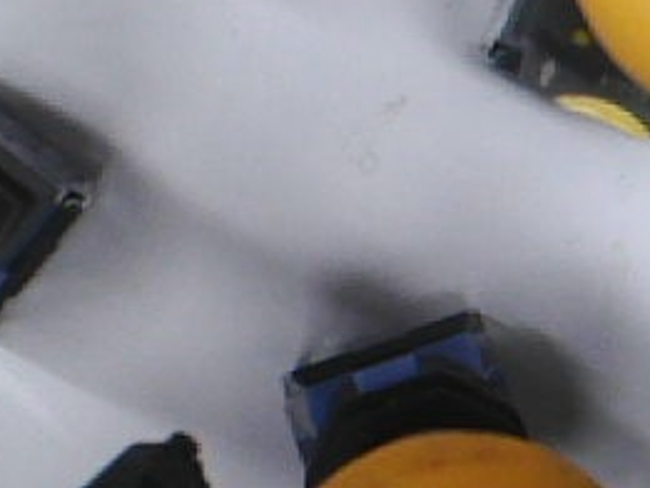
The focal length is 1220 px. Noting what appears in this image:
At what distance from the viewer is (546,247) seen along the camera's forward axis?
0.183 metres

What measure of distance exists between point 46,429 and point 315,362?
0.041 meters

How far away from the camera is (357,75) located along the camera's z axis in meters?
0.181

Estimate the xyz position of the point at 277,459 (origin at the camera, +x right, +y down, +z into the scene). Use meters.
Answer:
(-0.007, 0.033, 0.187)

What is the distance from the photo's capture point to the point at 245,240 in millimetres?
184

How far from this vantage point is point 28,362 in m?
0.186

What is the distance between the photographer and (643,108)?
0.142 m

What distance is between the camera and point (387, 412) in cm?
15.4

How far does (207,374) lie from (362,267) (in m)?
0.028

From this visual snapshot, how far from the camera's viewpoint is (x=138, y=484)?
11.4cm

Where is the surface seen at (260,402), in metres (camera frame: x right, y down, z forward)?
(-0.010, 0.024, 0.186)

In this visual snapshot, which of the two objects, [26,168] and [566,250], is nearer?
[26,168]

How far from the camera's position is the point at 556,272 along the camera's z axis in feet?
0.602

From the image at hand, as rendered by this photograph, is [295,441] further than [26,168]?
Yes

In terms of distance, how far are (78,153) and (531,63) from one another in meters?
0.073

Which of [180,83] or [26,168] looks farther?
[180,83]

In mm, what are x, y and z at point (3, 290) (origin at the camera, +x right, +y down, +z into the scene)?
(-41, 6, 164)

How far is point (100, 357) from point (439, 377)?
54 millimetres

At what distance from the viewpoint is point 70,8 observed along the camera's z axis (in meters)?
0.181

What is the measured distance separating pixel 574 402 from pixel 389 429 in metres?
0.047

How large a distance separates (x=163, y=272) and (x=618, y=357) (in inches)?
2.77
